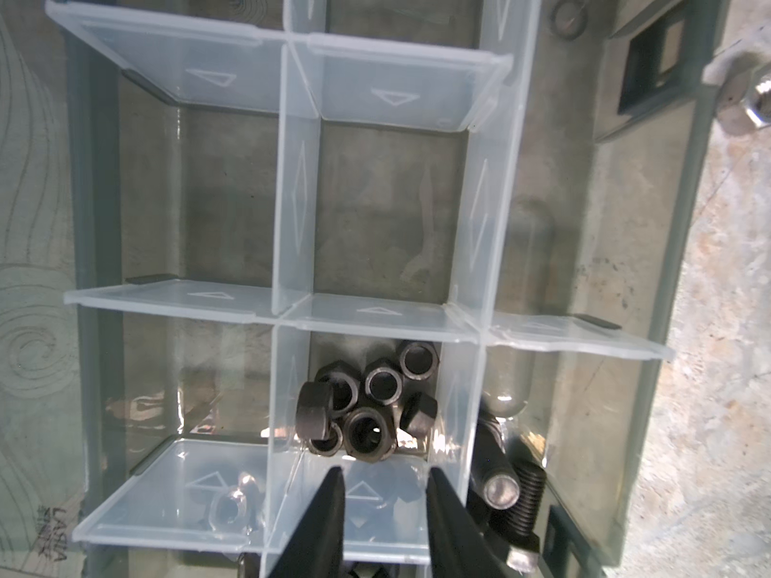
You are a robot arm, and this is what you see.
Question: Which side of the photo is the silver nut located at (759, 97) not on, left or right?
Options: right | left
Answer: left

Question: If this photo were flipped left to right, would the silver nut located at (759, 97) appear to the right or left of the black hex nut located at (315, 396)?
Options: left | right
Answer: left

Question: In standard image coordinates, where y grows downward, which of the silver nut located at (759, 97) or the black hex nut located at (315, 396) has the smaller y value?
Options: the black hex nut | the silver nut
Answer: the silver nut

